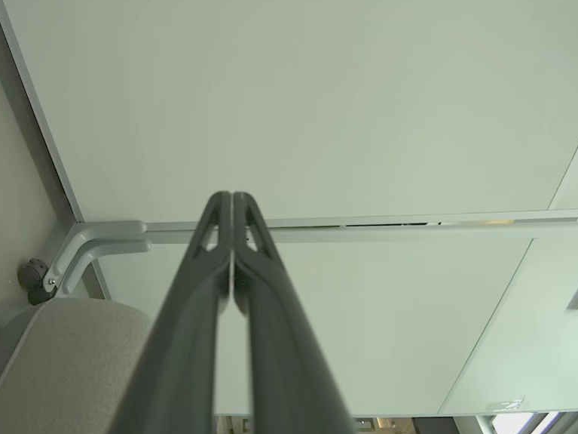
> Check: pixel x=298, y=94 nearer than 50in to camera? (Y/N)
Y
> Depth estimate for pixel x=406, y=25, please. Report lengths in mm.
709mm
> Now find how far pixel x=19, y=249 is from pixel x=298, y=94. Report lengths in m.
0.706m
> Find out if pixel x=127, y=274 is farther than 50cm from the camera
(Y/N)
Y
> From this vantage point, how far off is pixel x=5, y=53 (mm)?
615mm
